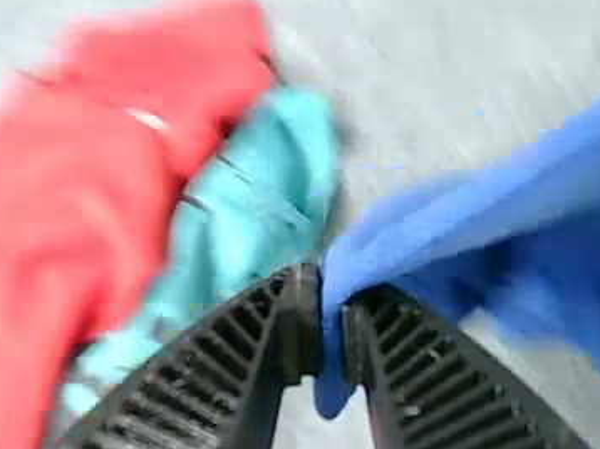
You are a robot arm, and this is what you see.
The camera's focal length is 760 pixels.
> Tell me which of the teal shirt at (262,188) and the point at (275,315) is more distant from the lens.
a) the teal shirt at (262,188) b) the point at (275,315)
a)
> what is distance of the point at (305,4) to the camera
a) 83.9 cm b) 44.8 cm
b)
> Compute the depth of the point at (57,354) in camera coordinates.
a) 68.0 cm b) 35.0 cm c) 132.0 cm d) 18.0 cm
b)
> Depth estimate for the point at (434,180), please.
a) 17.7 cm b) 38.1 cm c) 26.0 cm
b)
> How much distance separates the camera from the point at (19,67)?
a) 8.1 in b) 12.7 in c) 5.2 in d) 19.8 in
d)
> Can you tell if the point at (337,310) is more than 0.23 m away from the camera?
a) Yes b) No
b)
